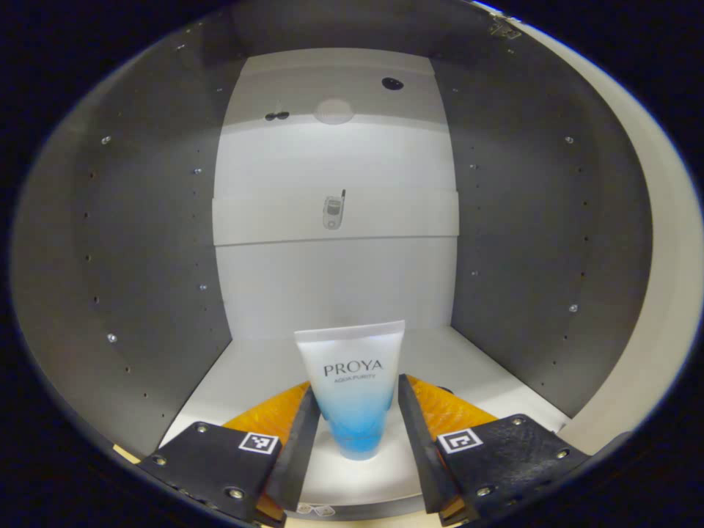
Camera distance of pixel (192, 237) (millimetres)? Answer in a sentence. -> Pixel (192, 237) sits about 245 millimeters away.
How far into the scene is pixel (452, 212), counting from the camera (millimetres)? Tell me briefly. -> Looks like 341 millimeters.
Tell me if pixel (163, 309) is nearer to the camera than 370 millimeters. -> yes
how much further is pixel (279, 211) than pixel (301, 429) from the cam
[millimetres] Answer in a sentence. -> The gap is 234 millimeters.
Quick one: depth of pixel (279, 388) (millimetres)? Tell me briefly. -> 213 millimeters or so.
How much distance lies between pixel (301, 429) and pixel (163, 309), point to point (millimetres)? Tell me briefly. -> About 192 millimeters.
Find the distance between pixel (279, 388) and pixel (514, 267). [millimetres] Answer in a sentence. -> It's about 294 millimeters.
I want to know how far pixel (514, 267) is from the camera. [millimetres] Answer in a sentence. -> I'd estimate 207 millimeters.
